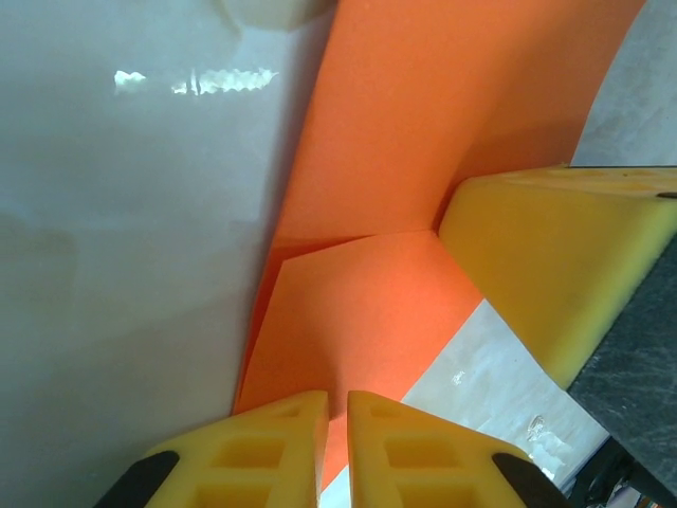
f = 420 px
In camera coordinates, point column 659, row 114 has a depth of 6 inches.
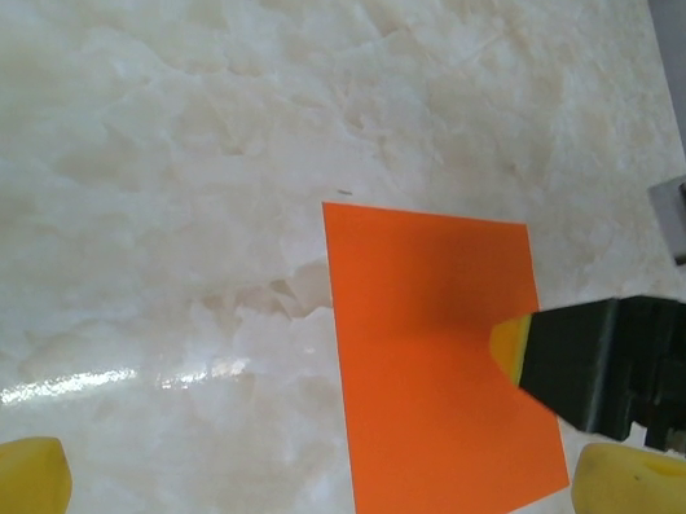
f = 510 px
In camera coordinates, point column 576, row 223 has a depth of 17 inches.
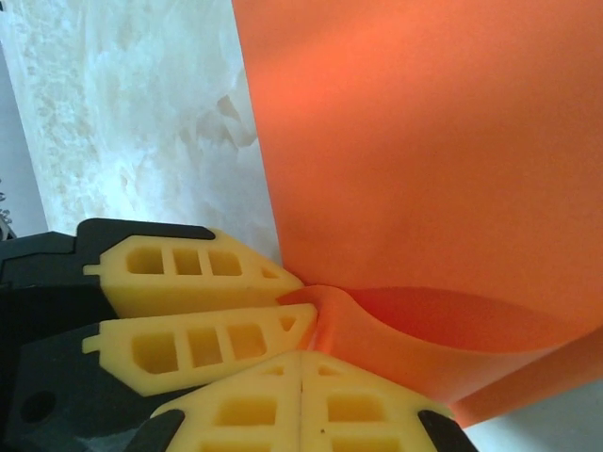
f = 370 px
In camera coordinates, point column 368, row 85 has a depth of 4 inches.
